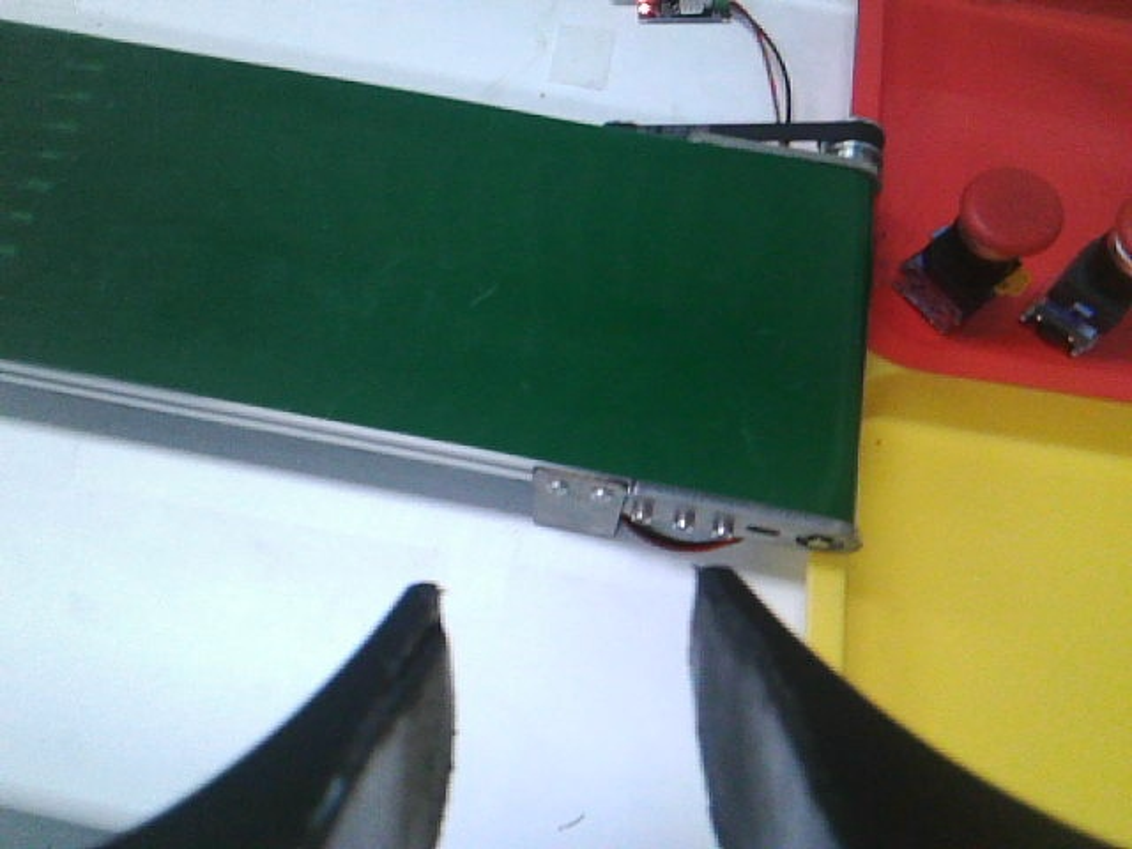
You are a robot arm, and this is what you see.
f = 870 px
What's the camera's distance to the red tray near (x=973, y=84)? -> 0.451 m
What's the camera's distance to the yellow plastic tray near (x=977, y=618)? -> 0.350 m
What's the camera's distance to the long green conveyor belt? -> 0.322 m
What's the camera's distance to the red-capped push button near (x=1012, y=216)? -> 0.328 m
narrower than 0.09 m, the red-capped push button near (x=1012, y=216)? -> yes
